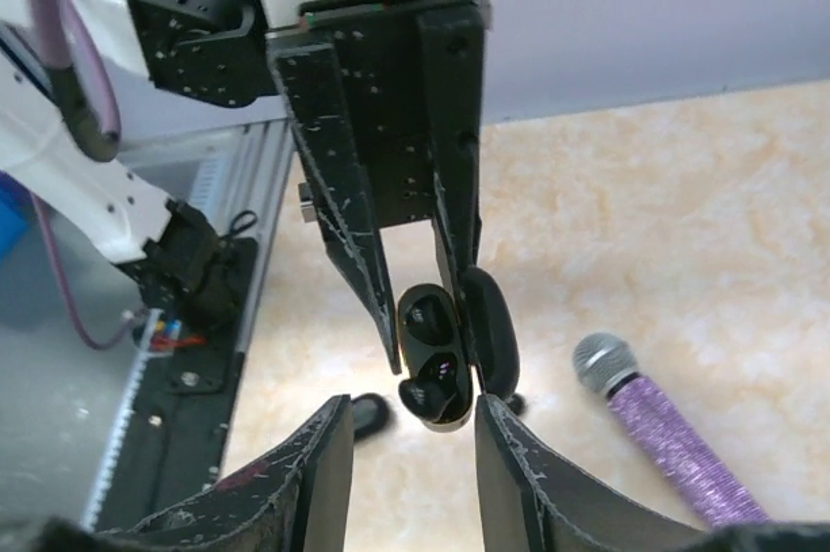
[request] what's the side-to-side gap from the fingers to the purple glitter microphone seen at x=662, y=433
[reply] Should be 7.2 inches to the right.
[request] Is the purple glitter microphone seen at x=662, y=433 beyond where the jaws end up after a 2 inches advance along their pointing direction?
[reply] Yes.
